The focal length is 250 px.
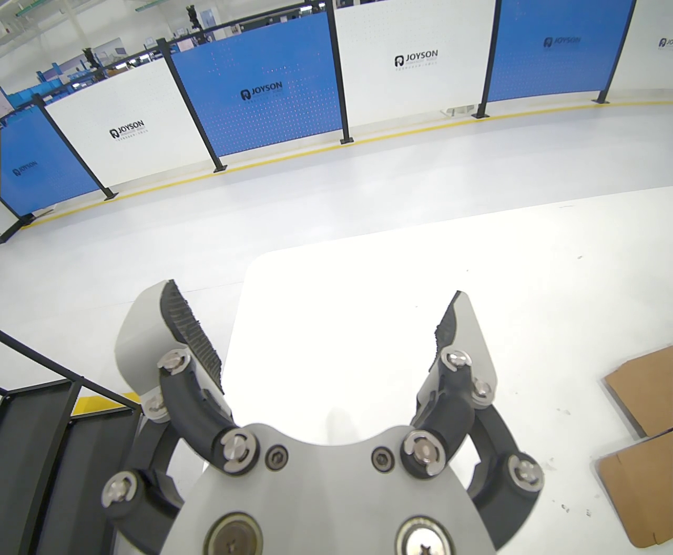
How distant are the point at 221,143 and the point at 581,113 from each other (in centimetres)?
364.0

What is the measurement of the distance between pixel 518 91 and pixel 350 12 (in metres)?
1.86

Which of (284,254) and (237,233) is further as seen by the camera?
(237,233)

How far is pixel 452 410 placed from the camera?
0.242ft

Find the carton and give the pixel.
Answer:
[642, 389]

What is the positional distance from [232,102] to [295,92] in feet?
1.90

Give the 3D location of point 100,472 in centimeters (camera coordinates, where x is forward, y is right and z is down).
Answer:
(79.1, -79.0, 65.1)

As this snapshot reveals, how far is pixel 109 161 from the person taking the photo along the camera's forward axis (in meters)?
2.37

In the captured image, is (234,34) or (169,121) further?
(169,121)

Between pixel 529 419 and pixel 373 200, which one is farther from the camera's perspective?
pixel 373 200

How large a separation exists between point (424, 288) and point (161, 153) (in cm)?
304.4

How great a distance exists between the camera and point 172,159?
249.2 centimetres

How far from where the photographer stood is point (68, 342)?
1.41 meters

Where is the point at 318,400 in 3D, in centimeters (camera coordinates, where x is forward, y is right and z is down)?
(29.5, -1.1, 13.7)

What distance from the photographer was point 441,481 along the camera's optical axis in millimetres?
55

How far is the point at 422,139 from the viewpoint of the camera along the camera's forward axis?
7.774ft

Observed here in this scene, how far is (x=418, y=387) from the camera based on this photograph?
28.7cm

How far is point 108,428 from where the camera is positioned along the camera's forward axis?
896mm
